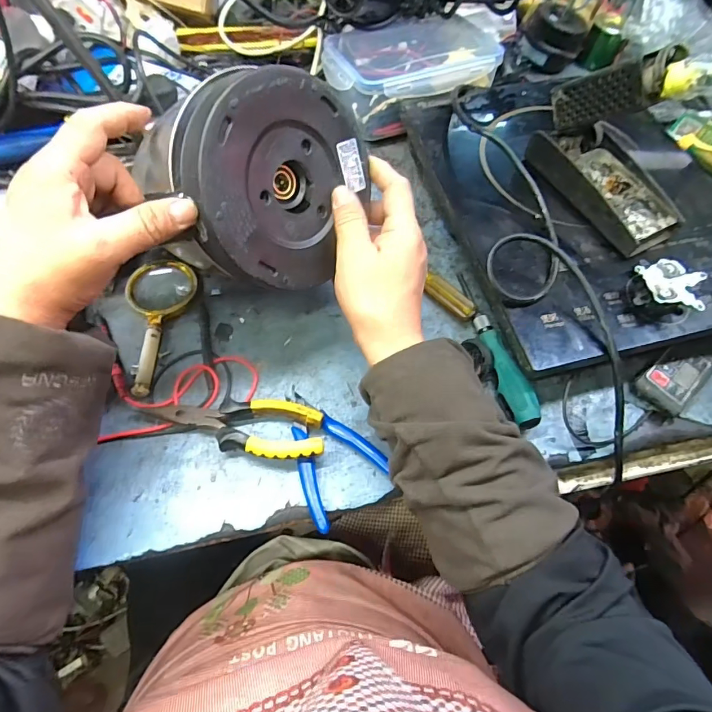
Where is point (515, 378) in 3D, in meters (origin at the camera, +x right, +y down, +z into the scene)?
(0.145, 0.021, 0.404)

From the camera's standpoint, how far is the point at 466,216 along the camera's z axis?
17.44 inches

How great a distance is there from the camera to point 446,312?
46.8 centimetres

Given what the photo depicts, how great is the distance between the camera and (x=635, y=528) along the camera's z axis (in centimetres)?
111.7

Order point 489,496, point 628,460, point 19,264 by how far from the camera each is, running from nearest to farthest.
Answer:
point 19,264 < point 489,496 < point 628,460

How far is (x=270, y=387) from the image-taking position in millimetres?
424

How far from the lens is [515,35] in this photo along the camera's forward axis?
68.0 centimetres

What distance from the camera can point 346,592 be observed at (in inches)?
15.30

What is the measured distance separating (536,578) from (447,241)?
0.354 metres

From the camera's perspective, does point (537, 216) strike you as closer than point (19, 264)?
No

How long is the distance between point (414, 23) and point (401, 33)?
2.3cm

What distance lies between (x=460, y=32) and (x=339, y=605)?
0.723 meters

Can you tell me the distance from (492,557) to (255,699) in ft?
0.553

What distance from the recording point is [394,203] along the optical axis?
1.143ft

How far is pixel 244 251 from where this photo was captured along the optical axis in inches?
12.28

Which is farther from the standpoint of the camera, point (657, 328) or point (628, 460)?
point (628, 460)

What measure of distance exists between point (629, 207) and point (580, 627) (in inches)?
15.63

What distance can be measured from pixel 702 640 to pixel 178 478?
1238 mm

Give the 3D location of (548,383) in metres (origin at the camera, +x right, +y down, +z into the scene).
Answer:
(0.191, 0.027, 0.444)

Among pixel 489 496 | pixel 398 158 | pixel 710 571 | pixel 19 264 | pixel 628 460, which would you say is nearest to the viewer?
pixel 19 264

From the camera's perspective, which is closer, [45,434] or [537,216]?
[45,434]

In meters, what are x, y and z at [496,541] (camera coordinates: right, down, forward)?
(0.097, 0.127, 0.308)

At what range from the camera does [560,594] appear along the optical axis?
0.974 feet
